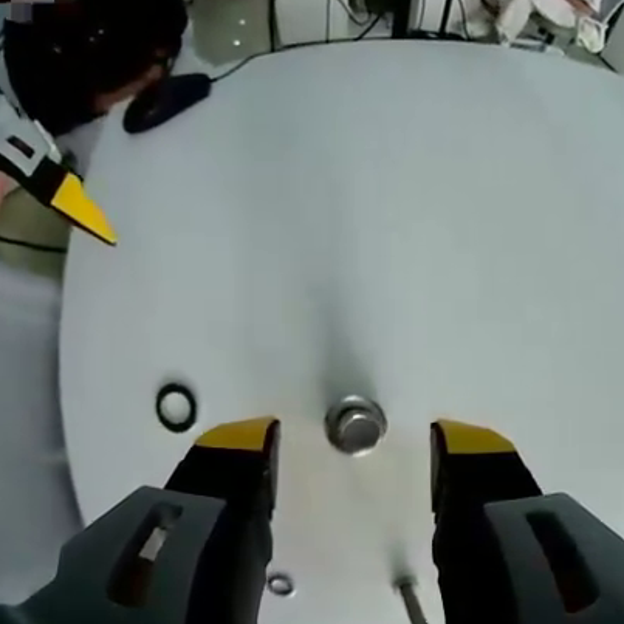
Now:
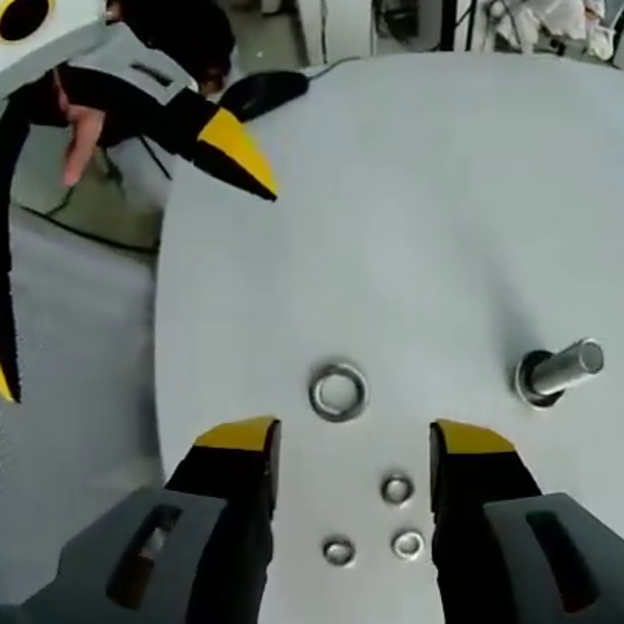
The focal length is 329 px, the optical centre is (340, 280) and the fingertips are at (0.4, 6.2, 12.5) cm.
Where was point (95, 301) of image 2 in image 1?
[11, 312]
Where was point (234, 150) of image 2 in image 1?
[78, 212]
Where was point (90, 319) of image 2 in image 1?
[9, 328]
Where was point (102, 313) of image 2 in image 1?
[15, 322]
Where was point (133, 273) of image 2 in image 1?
[41, 288]
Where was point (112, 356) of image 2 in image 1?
[26, 356]
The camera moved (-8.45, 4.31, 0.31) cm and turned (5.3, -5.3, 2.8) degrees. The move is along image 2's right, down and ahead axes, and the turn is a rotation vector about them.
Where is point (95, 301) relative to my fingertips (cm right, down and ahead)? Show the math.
Same point in image 1: (11, 312)
Lens distortion: too large to triangulate
Depth ≈ 19.7 cm
Right of the camera ≈ -18.5 cm
Down from the camera ≈ 1.5 cm
Offset = (right, down, depth) − fingertips = (-18.5, 1.5, 19.7) − (0.4, 6.2, 12.5) = (-18.9, -4.7, 7.2) cm
Is that point where the fingertips would close? no
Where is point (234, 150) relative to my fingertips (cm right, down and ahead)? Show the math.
Same point in image 1: (78, 212)
Lens distortion: too large to triangulate
Depth ≈ 13.3 cm
Right of the camera ≈ -4.7 cm
Down from the camera ≈ -5.8 cm
Offset = (right, down, depth) − fingertips = (-4.7, -5.8, 13.3) − (0.4, 6.2, 12.5) = (-5.1, -12.0, 0.8) cm
Is that point where the fingertips would close? no
